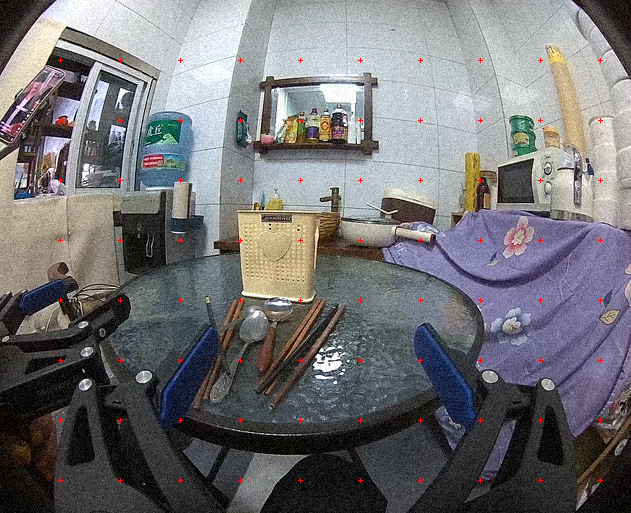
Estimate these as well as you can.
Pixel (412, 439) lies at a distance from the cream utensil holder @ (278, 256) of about 86.4 centimeters.
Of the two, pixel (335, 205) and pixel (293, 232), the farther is pixel (335, 205).
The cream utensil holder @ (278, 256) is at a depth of 41.0 centimeters.
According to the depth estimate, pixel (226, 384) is 19.7 centimeters from the camera.
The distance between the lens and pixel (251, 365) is 23.5 centimeters.
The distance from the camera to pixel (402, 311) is 39.3 centimeters.
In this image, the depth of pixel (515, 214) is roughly 71.4 centimeters.
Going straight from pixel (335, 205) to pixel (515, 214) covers 96.0 centimeters.
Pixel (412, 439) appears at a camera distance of 67.2 centimeters.
